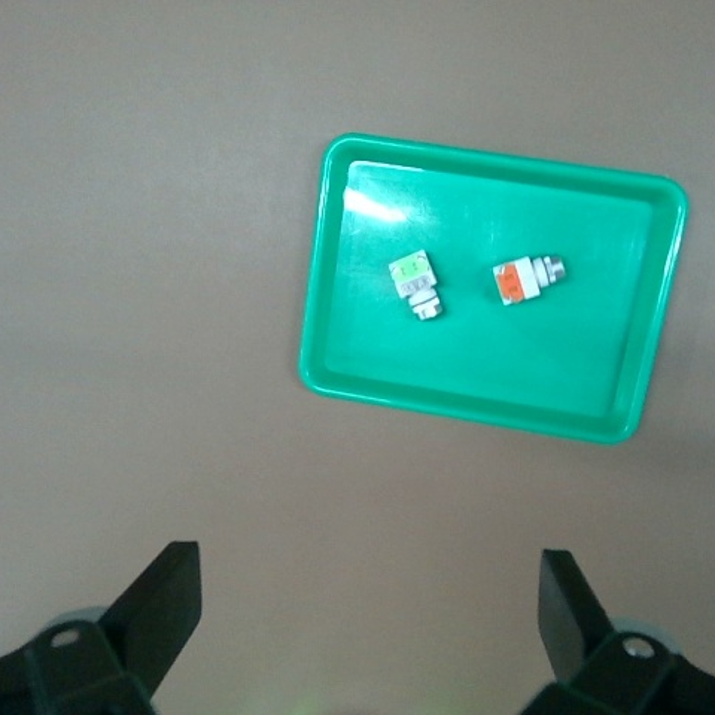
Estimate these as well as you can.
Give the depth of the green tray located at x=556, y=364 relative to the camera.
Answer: About 576 millimetres.
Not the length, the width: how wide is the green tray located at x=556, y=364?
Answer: Something like 338 millimetres.
